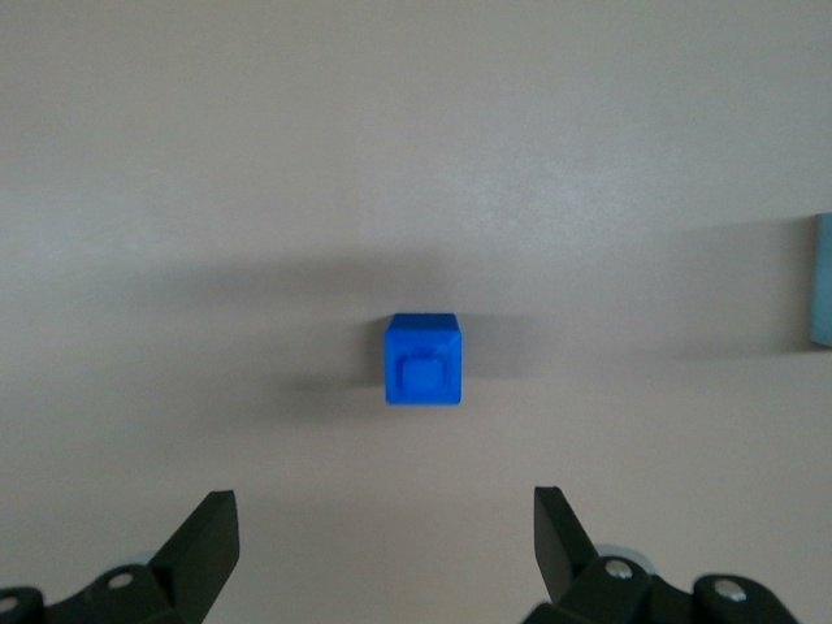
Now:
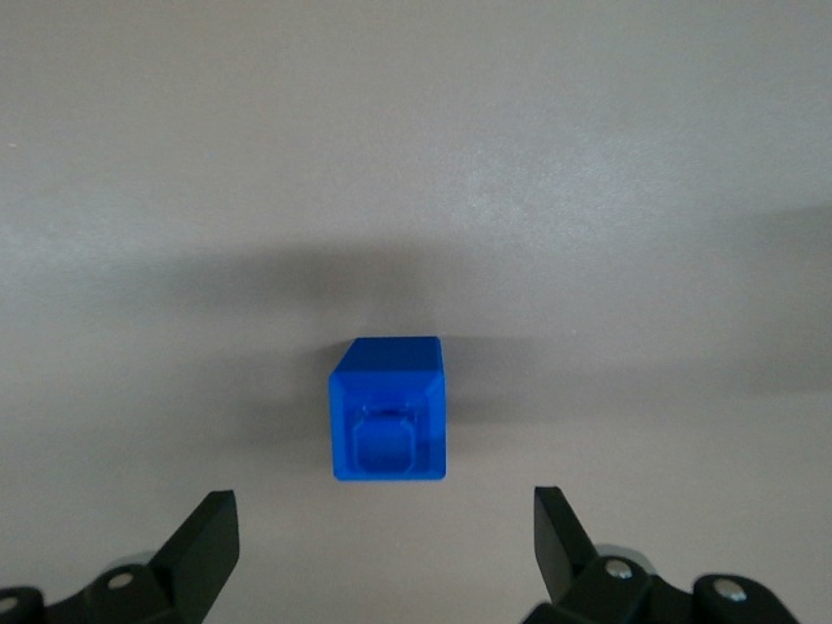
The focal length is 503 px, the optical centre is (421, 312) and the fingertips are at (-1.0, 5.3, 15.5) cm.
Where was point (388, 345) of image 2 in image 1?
[419, 317]
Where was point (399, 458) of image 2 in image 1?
[431, 386]
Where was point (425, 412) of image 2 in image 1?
[449, 357]
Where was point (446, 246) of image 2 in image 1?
[462, 248]
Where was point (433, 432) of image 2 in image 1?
[454, 371]
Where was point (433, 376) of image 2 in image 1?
[454, 333]
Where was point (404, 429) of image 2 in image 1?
[436, 365]
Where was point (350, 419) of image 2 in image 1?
[399, 360]
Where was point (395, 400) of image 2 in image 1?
[429, 347]
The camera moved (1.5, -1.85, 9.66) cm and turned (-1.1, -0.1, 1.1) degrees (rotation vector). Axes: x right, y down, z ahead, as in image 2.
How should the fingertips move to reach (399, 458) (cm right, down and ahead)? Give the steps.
Match in image 1: (431, 386)
Lens distortion: small
Without the rotation = (431, 386) rotated by (1.1, 0.1, -1.1) degrees = (433, 376)
Shift in y = 376 − 458 = -82 px
Pixels from centre = 376 − 312 = 64 px
Depth = (focal length × move down − pixels from centre × move ahead) ÷ shift = (503 × (-1.85) − 64 × 9.66) ÷ (-82) = (-930.55 − 618.24) ÷ (-82) = -1548.79 ÷ (-82) = 18.9 cm
Right of the camera = (x − centre x) × depth ÷ focal length = (399 − 421) × 18.9 ÷ 503 = -0.8 cm
Down from the camera = (y − centre y) × depth ÷ focal length = (458 − 312) × 18.9 ÷ 503 = 5.5 cm
From the fingertips = (right, down, depth) − fingertips = (-0.8, 5.5, 18.9) − (-1.0, 5.3, 15.5) = (0.2, 0.2, 3.4) cm
Would the fingertips close on that exact spot? no
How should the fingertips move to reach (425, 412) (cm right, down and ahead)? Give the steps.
Match in image 1: (449, 357)
Lens distortion: small
Without the rotation = (449, 357) rotated by (1.1, 0.1, -1.1) degrees = (451, 347)
Shift in y = 347 − 412 = -65 px
Pixels from centre = 347 − 312 = 35 px
Depth = (focal length × move down − pixels from centre × move ahead) ÷ shift = (503 × (-1.85) − 35 × 9.66) ÷ (-65) = (-930.55 − 338.1) ÷ (-65) = -1268.65 ÷ (-65) = 19.5 cm
Right of the camera = (x − centre x) × depth ÷ focal length = (425 − 421) × 19.5 ÷ 503 = 0.2 cm
Down from the camera = (y − centre y) × depth ÷ focal length = (412 − 312) × 19.5 ÷ 503 = 3.9 cm
From the fingertips = (right, down, depth) − fingertips = (0.2, 3.9, 19.5) − (-1.0, 5.3, 15.5) = (1.2, -1.4, 4.0) cm
Would the fingertips close on that exact spot? no
